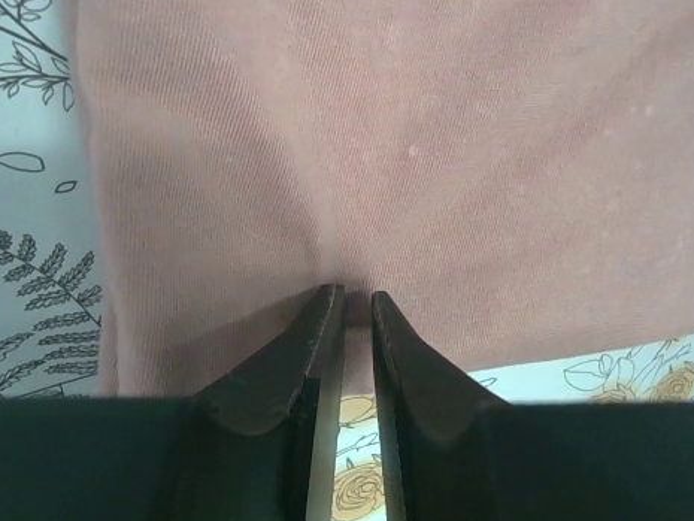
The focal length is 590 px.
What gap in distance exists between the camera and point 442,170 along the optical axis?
14.8cm

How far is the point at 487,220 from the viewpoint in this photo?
15.8 cm

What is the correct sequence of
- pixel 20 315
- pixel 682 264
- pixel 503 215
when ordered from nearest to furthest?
pixel 20 315 < pixel 503 215 < pixel 682 264

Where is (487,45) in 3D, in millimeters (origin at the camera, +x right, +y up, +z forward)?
(34, 52, 138)

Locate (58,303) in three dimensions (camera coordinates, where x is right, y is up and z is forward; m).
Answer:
(-0.063, -0.009, 0.129)

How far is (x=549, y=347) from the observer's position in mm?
194

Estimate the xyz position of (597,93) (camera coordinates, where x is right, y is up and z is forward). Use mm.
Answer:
(68, 46, 155)

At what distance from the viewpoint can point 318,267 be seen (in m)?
0.145

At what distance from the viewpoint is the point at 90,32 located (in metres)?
0.104

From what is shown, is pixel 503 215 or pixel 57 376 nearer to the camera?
pixel 57 376

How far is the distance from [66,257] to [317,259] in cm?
5.6

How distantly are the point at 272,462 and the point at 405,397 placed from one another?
31mm

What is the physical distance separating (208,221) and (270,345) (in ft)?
0.120

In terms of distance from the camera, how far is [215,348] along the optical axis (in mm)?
142

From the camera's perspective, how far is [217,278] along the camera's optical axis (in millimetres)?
134

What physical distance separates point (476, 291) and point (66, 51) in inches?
4.63

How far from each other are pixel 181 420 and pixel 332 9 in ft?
0.344

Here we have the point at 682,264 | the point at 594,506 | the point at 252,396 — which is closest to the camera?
the point at 594,506

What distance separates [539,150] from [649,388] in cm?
14.1

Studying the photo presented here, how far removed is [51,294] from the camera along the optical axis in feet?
0.418

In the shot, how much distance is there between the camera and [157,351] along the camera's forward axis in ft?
0.444

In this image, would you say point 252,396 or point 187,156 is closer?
point 252,396
